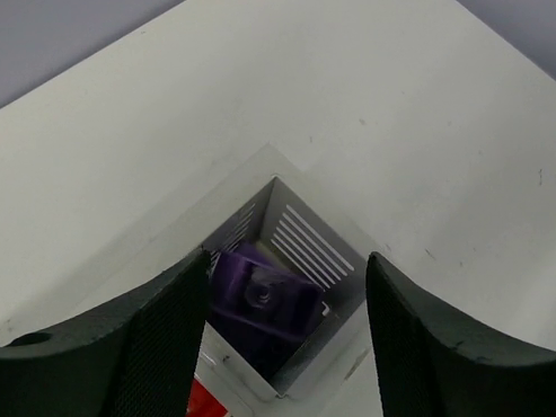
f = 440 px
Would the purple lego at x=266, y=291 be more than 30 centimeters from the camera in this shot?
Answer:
No
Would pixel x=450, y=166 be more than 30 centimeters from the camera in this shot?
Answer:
Yes
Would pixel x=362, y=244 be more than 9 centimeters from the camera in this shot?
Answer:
Yes
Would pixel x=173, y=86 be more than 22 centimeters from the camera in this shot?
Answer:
Yes
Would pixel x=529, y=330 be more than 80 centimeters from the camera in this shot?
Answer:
No
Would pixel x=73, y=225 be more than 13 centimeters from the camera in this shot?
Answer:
Yes
